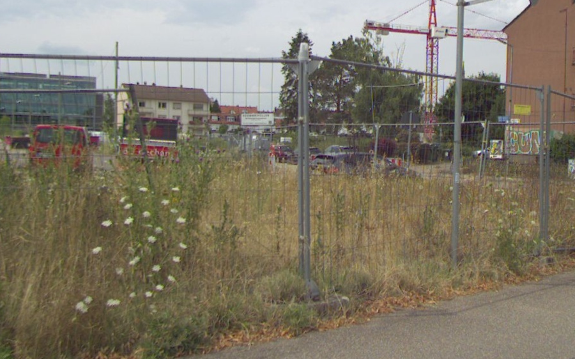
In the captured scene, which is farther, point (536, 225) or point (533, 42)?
point (533, 42)

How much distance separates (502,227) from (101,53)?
4.28 metres

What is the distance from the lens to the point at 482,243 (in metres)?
6.73

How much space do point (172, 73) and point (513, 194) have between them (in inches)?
163

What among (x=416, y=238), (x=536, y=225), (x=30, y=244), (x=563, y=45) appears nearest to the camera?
(x=30, y=244)

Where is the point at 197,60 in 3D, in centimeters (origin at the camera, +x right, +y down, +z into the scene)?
(-69, -89, 494)

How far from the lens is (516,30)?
4227 centimetres

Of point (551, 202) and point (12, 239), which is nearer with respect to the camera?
point (12, 239)

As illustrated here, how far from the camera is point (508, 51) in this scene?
42552 mm

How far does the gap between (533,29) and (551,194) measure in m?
37.7

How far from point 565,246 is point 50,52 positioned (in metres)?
5.78

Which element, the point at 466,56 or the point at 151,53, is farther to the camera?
the point at 466,56

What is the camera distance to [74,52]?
195 inches

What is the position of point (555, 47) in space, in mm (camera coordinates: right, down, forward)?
(17684, -8335, 40431)

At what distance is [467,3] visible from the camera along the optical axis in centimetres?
589

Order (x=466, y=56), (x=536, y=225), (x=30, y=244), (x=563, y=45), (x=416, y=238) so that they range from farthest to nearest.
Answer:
(x=563, y=45) > (x=536, y=225) > (x=416, y=238) > (x=466, y=56) > (x=30, y=244)

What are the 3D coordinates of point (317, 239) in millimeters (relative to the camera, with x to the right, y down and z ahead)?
(317, 589, 6591)

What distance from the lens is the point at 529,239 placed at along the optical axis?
6936 millimetres

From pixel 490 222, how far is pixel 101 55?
4.50 m

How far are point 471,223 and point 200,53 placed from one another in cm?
371

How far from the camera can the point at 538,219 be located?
7198 mm

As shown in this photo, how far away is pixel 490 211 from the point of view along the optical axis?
23.3 ft

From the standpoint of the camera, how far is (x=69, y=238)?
14.8 ft
